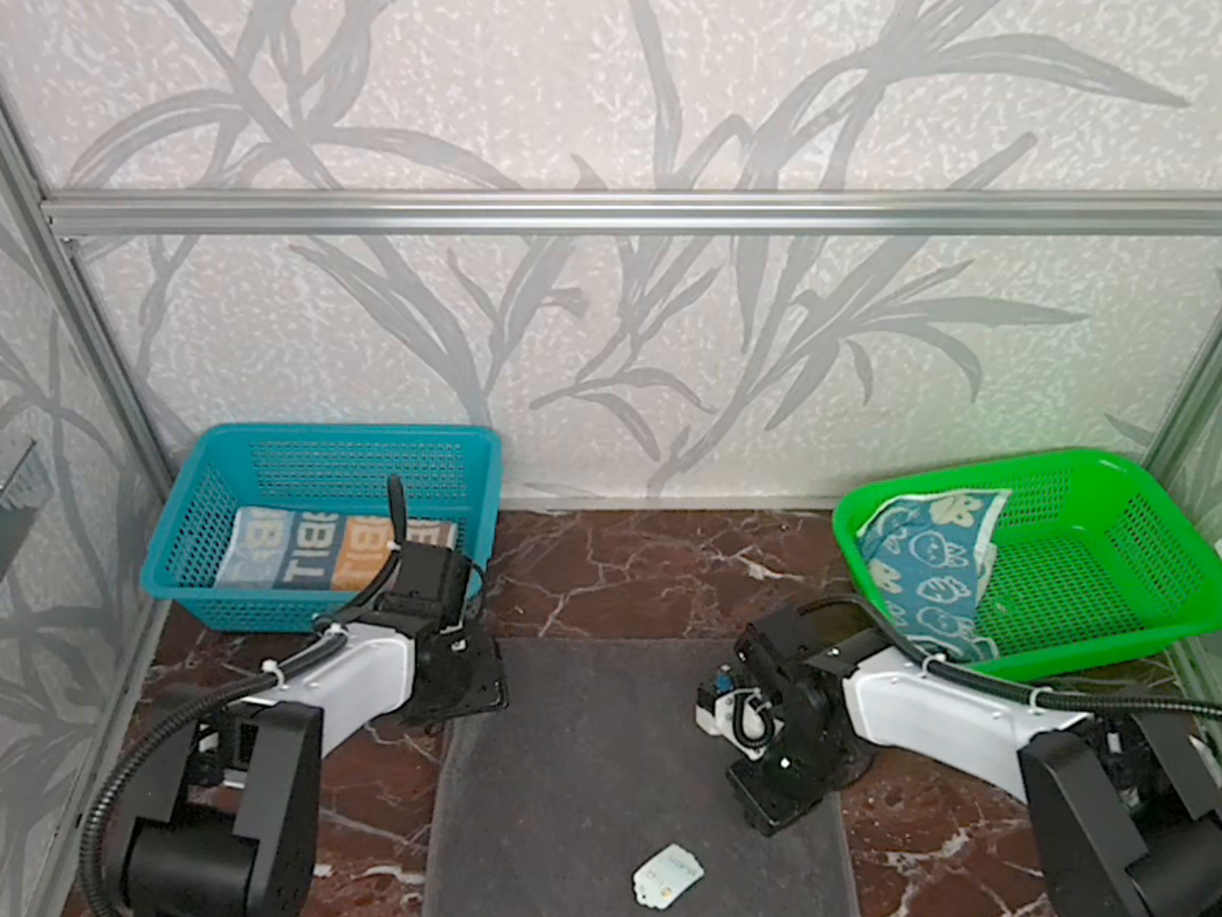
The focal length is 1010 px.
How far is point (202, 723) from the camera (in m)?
0.577
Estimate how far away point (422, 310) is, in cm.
107.2
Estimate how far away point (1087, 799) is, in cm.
53.4
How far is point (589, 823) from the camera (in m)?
0.956
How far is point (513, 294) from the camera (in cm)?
105.9
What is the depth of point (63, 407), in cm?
104.0
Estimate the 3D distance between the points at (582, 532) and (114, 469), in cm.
53.9
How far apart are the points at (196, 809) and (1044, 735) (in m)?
0.470
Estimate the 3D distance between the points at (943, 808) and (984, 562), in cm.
32.0
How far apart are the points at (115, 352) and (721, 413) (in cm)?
66.9
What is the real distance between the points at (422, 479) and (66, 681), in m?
0.440
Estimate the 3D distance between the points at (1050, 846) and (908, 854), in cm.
40.7
